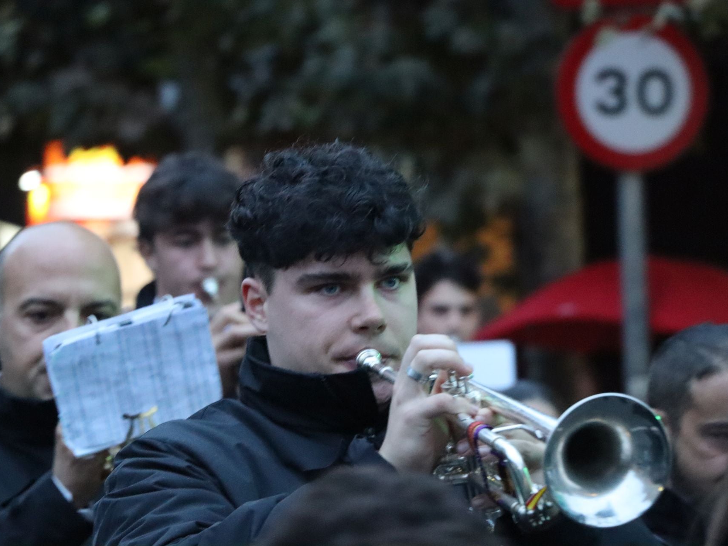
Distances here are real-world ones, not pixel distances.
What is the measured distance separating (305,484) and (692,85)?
490 cm

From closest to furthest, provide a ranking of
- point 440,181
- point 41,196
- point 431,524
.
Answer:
point 431,524
point 440,181
point 41,196

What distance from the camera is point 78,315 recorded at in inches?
247

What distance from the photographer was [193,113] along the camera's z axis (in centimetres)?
1454

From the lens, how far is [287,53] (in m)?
14.1

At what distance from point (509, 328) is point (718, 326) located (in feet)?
21.4

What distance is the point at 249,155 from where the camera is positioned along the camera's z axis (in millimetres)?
17074

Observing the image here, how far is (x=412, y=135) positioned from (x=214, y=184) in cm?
590

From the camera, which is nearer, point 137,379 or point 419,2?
point 137,379

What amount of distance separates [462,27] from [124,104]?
355 cm

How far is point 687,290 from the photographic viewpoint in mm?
12854

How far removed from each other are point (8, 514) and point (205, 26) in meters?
8.16

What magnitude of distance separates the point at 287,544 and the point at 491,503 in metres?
1.83

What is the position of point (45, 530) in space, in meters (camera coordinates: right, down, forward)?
(-0.72, 0.58, 5.57)

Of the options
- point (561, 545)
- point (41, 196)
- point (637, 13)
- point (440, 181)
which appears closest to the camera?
point (561, 545)

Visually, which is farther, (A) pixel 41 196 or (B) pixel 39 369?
(A) pixel 41 196

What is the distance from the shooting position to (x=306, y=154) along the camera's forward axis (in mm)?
5021

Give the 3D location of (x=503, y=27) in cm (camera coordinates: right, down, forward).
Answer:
(69, -122, 1234)

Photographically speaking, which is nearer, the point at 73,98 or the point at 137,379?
the point at 137,379

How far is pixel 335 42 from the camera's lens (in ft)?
41.5

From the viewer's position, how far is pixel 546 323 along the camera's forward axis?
12.6 metres

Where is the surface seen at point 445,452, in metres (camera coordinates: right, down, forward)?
(0.15, 0.32, 4.46)

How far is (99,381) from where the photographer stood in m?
5.38
